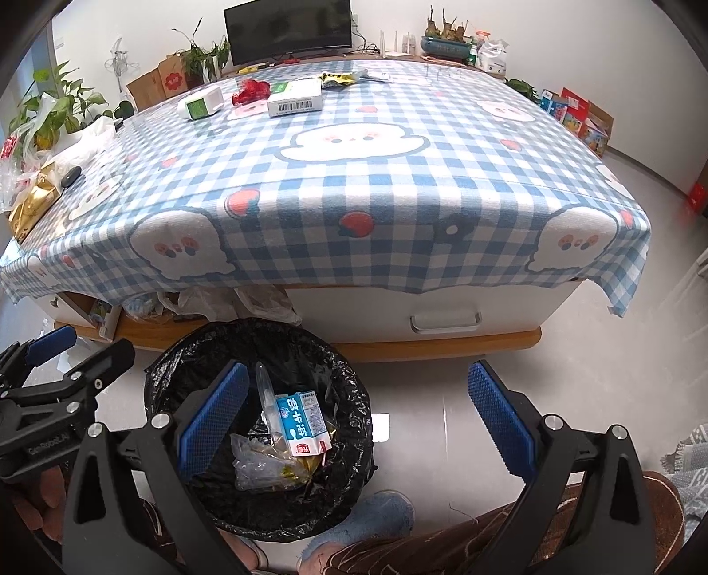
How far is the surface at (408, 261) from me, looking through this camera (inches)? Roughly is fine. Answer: The depth is 8 in.
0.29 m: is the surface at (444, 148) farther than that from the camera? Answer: no
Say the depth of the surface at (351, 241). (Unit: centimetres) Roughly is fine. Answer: About 19 cm.
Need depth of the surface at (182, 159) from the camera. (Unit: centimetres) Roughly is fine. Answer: The depth is 22 cm.
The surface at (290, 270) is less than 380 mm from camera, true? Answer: yes
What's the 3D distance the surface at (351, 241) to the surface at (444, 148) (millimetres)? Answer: Roughly 114 mm.
